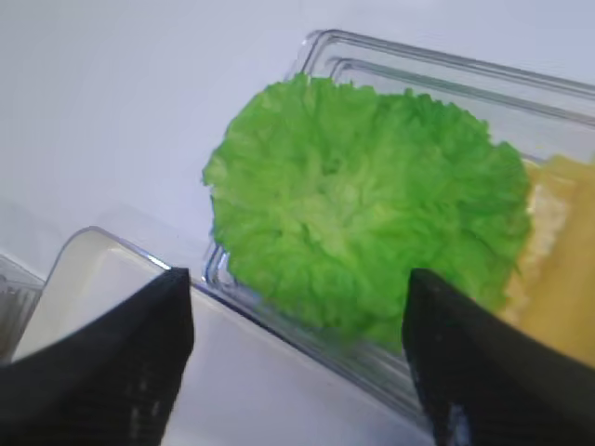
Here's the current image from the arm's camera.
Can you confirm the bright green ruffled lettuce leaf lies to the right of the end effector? yes
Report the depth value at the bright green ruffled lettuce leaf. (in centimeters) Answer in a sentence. The distance from the camera to the bright green ruffled lettuce leaf comes out to 21.8 centimeters.
